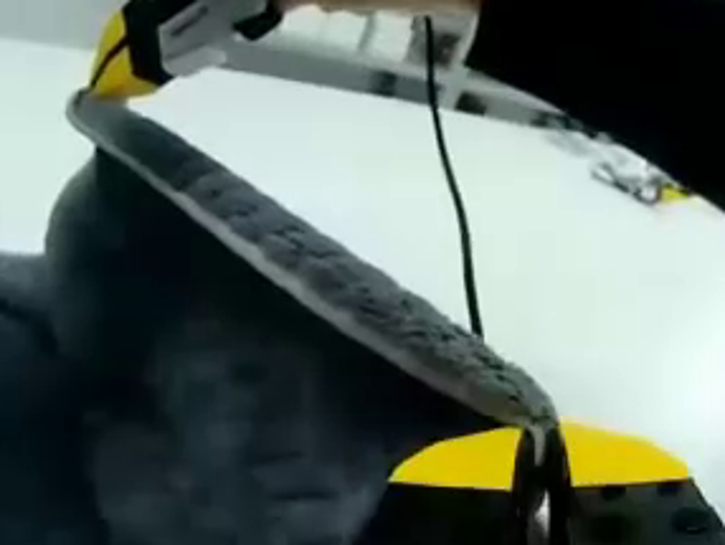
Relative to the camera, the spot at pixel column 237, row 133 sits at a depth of 0.691 meters.
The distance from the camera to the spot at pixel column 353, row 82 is 2.996 meters.
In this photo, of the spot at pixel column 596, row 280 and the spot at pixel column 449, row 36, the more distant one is the spot at pixel column 449, row 36.
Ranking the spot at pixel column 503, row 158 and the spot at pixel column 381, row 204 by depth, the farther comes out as the spot at pixel column 503, row 158.
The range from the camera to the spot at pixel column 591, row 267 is 0.611 meters.
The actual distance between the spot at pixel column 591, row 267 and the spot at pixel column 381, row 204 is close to 0.265 meters.
